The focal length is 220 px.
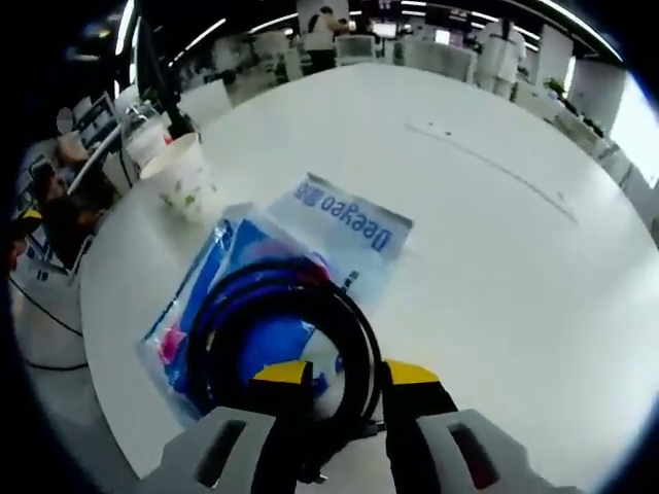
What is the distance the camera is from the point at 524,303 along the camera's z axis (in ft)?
0.41

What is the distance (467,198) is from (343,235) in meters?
0.14

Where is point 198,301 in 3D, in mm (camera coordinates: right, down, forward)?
(-102, 31, 130)

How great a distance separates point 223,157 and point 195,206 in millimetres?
138

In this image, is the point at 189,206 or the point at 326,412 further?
the point at 189,206

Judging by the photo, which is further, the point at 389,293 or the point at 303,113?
the point at 303,113

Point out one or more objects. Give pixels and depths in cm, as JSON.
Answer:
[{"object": "white table", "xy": [494, 278], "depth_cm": 14.1}, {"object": "paper cup", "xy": [180, 177], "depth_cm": 14.3}, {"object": "blue-and-white wipes packet", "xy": [350, 221], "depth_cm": 15.2}]

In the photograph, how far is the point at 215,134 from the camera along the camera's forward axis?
332 mm

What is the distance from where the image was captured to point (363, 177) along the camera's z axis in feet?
0.68

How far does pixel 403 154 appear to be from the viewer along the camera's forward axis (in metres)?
0.23

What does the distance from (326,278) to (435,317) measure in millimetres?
76

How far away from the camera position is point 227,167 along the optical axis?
0.25 meters

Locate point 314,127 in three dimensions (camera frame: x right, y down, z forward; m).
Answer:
(-0.040, -0.195, 0.281)

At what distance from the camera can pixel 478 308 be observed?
131mm

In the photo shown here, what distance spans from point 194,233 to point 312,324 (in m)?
0.17

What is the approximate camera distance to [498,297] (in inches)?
5.20

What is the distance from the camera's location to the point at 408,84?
0.42 meters
